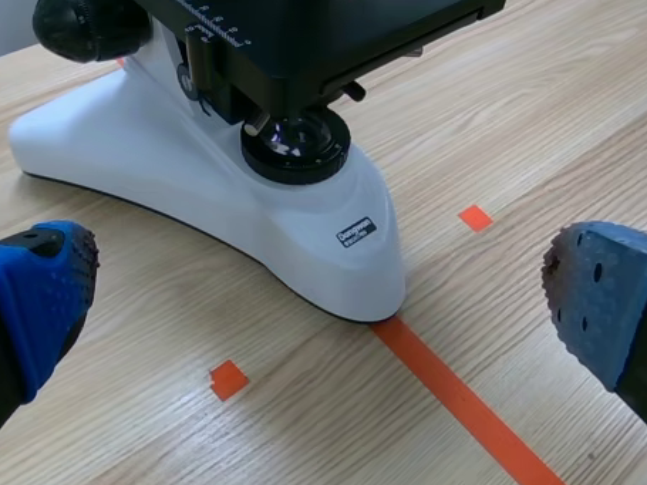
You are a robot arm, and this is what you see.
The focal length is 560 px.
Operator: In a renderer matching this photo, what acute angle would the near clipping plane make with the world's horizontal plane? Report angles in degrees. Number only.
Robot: 39
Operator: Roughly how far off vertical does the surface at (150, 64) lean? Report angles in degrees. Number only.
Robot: 0
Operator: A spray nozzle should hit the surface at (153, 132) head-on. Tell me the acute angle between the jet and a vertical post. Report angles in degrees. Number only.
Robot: 28
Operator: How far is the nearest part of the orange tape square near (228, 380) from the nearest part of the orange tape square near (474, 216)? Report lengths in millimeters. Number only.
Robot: 197
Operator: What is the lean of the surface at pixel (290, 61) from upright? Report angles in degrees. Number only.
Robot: 88
